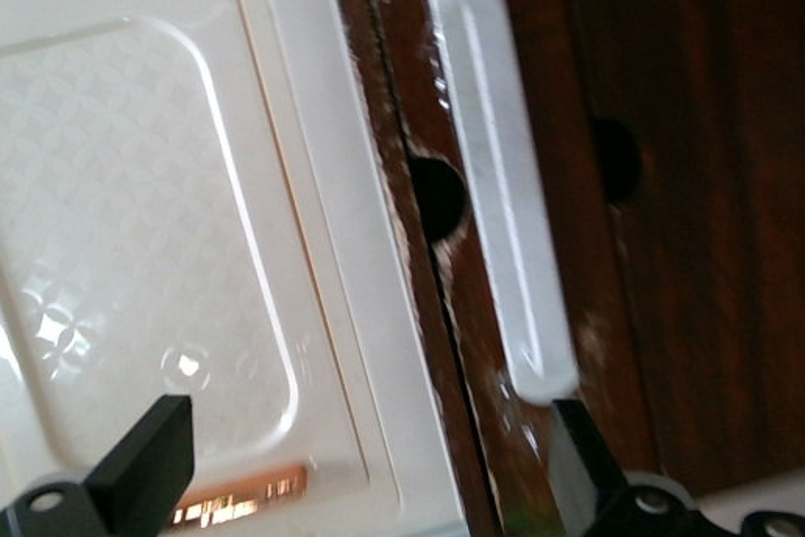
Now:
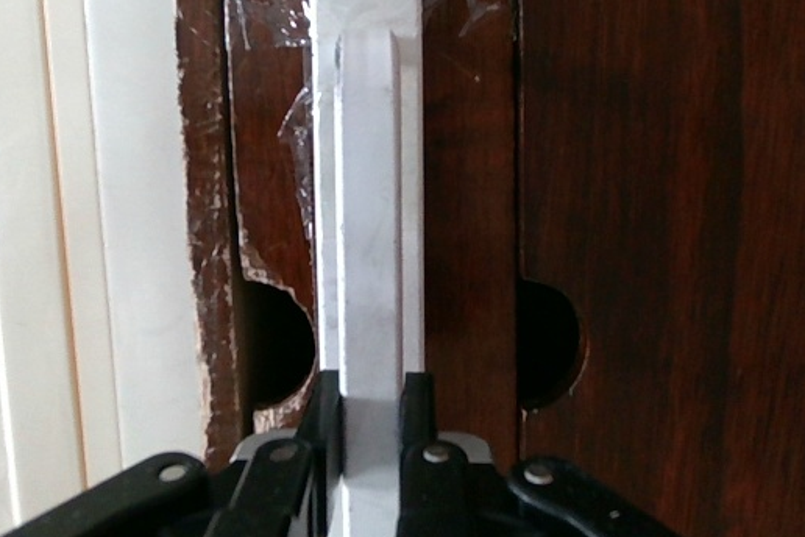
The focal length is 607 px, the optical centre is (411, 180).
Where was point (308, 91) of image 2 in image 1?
[429, 22]
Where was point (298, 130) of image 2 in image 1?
[428, 48]
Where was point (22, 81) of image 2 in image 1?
[235, 58]
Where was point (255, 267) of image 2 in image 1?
[418, 147]
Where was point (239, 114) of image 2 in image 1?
[390, 47]
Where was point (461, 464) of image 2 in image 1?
on the gripper
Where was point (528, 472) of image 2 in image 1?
on the gripper
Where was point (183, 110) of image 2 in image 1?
[354, 52]
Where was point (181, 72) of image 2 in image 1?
[348, 27]
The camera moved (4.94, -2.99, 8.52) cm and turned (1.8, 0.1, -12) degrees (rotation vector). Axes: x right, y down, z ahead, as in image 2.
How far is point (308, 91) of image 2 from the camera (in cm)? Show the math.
Same point in image 1: (429, 22)
Lens distortion: small
Without the rotation = (429, 22) rotated by (-1.8, -0.1, 12) degrees = (458, 49)
Shift in x = 458 − 308 = 150 px
Pixels from centre = 458 − 411 = 47 px
Depth = (focal length × move right − pixels from centre × move ahead) ÷ shift = (607 × 4.94 − 47 × 8.52) ÷ 150 = (2998.58 − 400.44) ÷ 150 = 2598.14 ÷ 150 = 17.3 cm
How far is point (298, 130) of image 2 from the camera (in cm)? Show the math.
Same point in image 1: (428, 48)
Lens distortion: small
Without the rotation = (428, 48) rotated by (-1.8, -0.1, 12) degrees = (452, 74)
Shift in x = 452 − 298 = 154 px
Pixels from centre = 452 − 411 = 41 px
Depth = (focal length × move right − pixels from centre × move ahead) ÷ shift = (607 × 4.94 − 41 × 8.52) ÷ 154 = (2998.58 − 349.32) ÷ 154 = 2649.26 ÷ 154 = 17.2 cm
